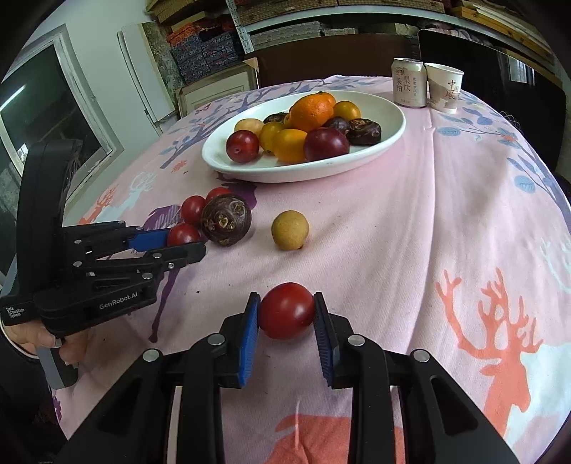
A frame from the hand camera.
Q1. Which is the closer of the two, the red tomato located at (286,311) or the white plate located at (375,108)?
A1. red tomato

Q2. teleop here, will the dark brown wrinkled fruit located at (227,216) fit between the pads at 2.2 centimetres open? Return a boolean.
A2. false

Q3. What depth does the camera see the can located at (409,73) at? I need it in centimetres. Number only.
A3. 23.5

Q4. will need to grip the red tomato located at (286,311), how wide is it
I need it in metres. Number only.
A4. 0.031

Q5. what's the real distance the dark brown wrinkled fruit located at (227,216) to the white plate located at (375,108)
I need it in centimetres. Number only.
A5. 25.2

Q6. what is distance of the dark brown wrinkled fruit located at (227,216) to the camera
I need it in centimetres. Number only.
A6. 16.4

